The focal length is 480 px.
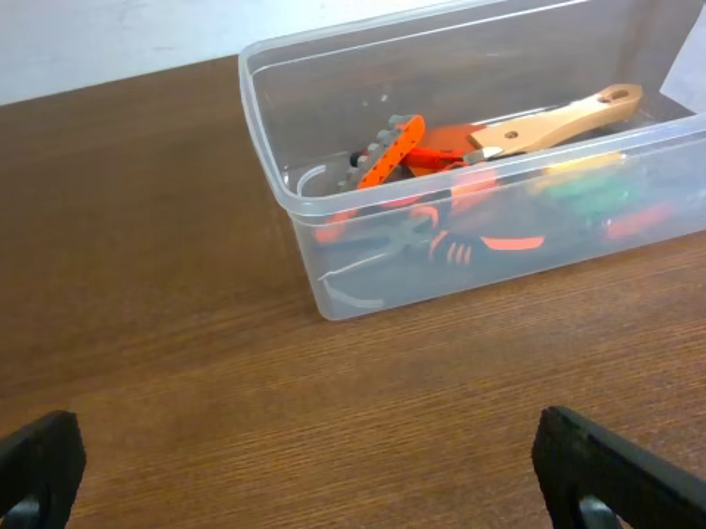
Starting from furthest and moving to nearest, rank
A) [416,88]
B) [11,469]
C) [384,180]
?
1. [416,88]
2. [384,180]
3. [11,469]

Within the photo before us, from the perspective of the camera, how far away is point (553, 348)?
258 mm

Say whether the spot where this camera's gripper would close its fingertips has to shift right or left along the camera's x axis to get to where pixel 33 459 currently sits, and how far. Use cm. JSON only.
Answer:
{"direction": "left", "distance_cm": 4.4}

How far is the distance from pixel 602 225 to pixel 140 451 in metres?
0.268

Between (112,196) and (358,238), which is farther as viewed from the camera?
(112,196)

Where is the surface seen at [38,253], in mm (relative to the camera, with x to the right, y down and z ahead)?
(-235, -8, 337)

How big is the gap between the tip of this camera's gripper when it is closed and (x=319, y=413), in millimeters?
150

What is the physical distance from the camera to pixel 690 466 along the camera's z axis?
21.5cm

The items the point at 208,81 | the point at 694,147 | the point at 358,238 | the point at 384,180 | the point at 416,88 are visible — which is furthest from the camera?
the point at 208,81

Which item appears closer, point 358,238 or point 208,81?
point 358,238

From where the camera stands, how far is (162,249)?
33.1 centimetres

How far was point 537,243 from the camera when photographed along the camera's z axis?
0.265m

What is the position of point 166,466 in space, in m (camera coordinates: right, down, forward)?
(-0.090, 0.098, 0.223)

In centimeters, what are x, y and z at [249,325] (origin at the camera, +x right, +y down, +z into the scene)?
(-6.2, 3.6, 28.0)

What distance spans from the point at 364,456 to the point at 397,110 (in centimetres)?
26.1

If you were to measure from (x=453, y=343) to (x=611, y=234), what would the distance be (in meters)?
0.108

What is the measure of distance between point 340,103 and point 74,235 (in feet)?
0.742

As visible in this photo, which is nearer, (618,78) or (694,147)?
(694,147)

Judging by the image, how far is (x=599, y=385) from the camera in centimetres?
24.2

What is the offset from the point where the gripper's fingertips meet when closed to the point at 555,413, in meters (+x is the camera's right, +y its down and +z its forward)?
(0.047, -0.006, -0.002)

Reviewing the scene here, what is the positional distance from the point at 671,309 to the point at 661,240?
0.052 metres

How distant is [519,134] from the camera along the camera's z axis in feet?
1.185

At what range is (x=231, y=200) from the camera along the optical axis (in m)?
0.364

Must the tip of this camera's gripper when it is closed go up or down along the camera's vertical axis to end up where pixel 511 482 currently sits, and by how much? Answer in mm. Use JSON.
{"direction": "down", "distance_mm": 61}

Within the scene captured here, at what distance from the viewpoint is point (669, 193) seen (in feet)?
0.865

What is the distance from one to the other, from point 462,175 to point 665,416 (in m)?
0.146

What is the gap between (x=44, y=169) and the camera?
418 millimetres
